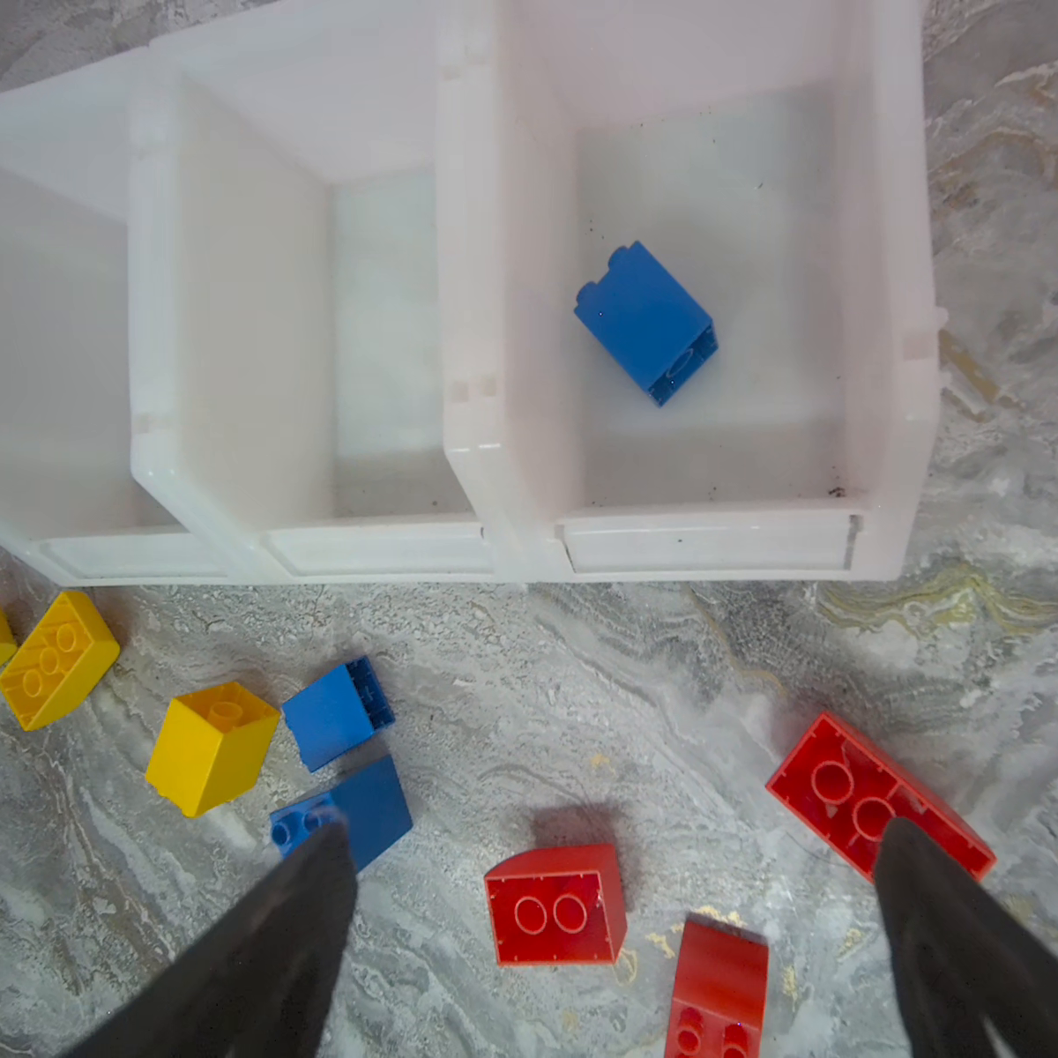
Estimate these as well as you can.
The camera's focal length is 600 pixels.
Moving rightward in the image from the red lego at column 843, row 784, is the gripper heading toward or away from the blue brick at column 337, row 711?
A) away from
B) toward
A
To set a cup down right next to the blue brick at column 337, row 711, which side of the image should it go on, right or left?
A) right
B) left
B
If the red lego at column 843, row 784 stays put and the blue lego at column 637, row 310 is nudged so they touch, which way is the blue lego at column 637, row 310 nudged, left or right, as the camera sees it?
A) right
B) left
A
